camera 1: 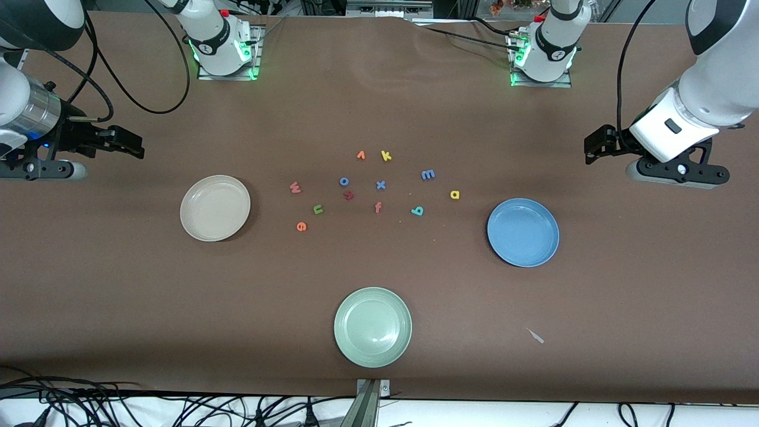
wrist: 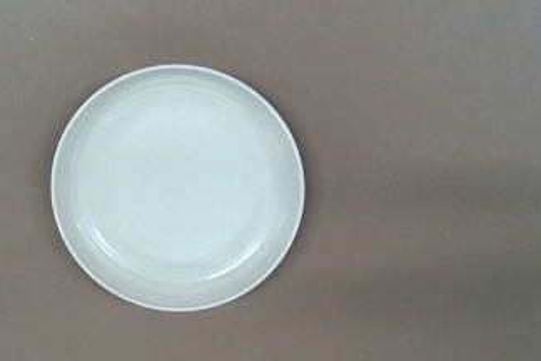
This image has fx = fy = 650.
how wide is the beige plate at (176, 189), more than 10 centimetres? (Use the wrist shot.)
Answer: Yes.
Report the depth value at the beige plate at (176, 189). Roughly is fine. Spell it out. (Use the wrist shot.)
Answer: Fifty-three centimetres.
